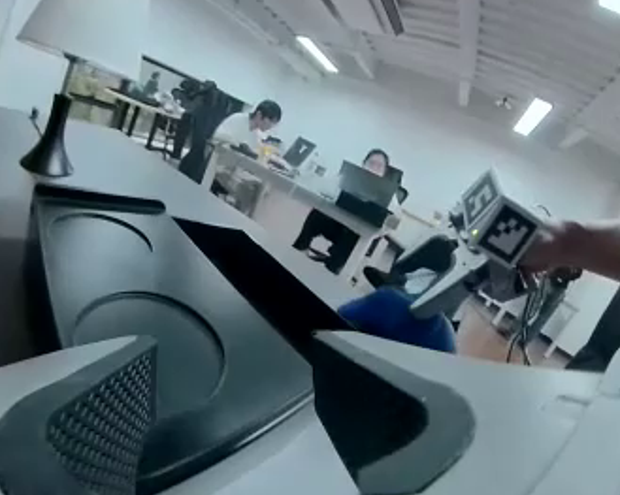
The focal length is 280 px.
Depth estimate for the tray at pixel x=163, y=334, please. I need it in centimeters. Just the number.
14.5
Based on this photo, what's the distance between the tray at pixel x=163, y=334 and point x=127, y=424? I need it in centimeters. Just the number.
8.6
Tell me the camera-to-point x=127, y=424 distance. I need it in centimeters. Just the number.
6.6
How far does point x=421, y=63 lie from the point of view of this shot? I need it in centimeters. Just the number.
378.0
